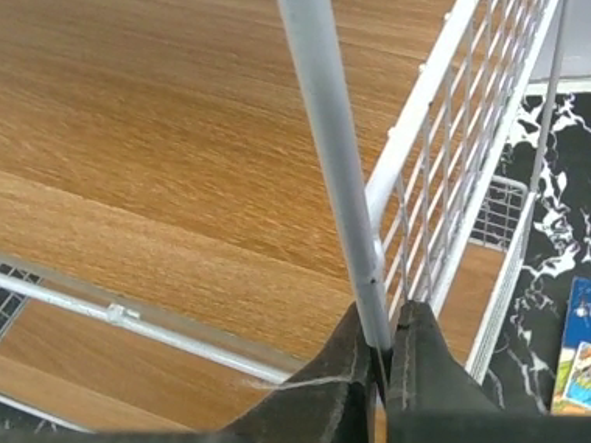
Is pixel <226, 204> out past 3.2 inches from the camera?

yes

Is pixel <560, 350> out past 20 inches from the camera?

no

Is pixel <327, 243> out past 2.8 inches from the camera?

yes

